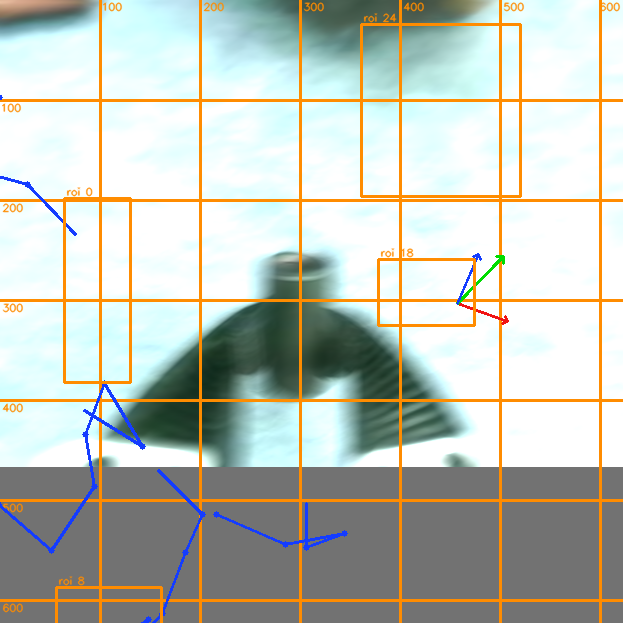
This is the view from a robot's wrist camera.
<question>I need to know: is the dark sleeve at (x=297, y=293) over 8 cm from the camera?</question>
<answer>Yes.</answer>
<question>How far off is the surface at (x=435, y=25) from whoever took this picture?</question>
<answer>About 13.9 cm.</answer>
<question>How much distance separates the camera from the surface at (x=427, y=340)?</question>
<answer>About 15.5 cm.</answer>
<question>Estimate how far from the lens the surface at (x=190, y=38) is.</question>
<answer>About 14.0 cm.</answer>
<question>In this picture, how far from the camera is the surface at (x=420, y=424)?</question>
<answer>About 8.3 cm.</answer>
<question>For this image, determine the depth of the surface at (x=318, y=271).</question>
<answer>About 10.7 cm.</answer>
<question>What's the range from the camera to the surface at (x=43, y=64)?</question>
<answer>About 14.1 cm.</answer>
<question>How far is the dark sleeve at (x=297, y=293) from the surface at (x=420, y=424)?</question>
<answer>About 3.9 cm.</answer>
